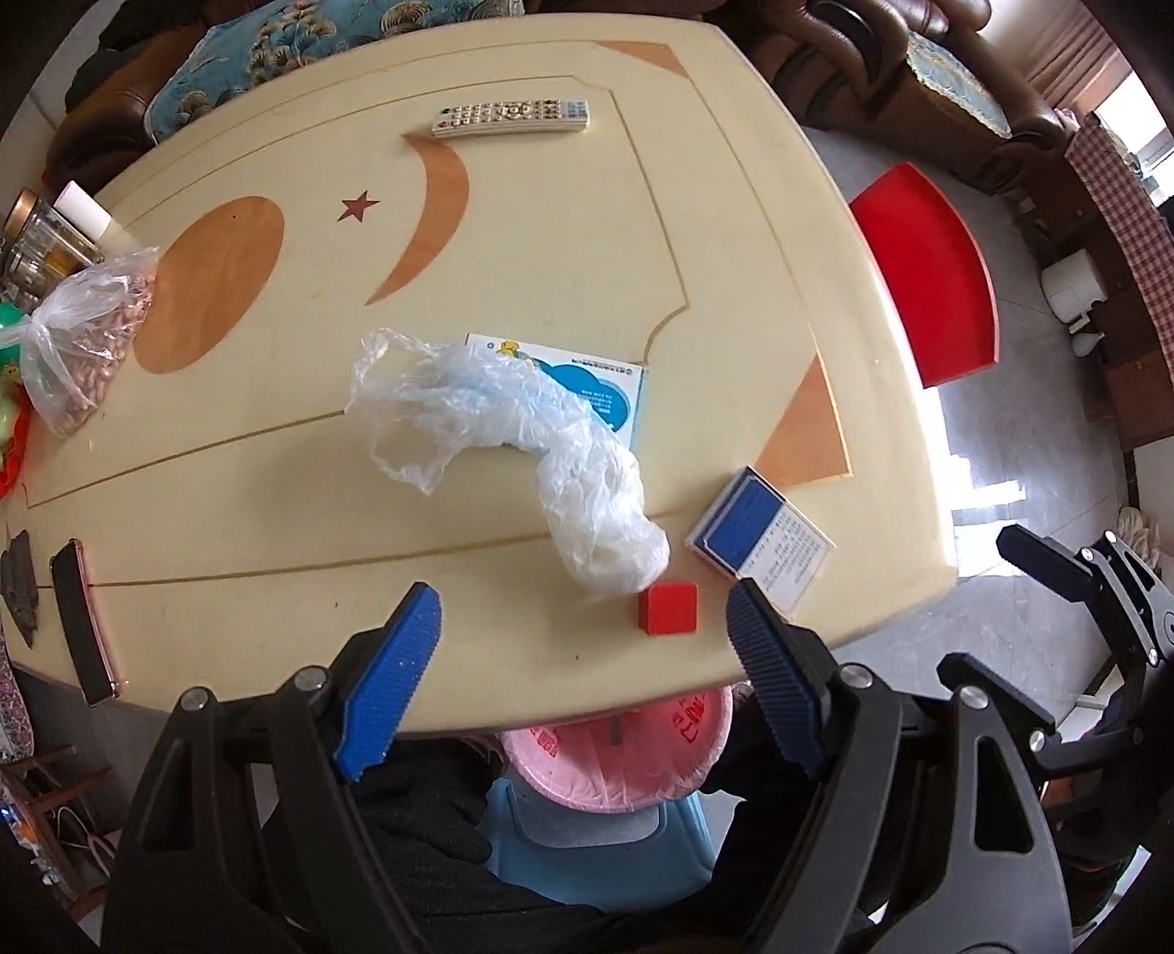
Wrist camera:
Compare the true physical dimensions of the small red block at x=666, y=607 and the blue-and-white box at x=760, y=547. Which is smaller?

The small red block

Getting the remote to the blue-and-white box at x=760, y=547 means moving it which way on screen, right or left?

Right

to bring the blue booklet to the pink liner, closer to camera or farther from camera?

Farther

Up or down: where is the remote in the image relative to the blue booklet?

Up

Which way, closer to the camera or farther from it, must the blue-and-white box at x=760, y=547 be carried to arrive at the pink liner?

Farther

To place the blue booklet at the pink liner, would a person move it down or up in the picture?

Down

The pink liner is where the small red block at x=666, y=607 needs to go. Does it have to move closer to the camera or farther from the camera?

Farther

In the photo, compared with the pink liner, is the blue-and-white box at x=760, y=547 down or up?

Up

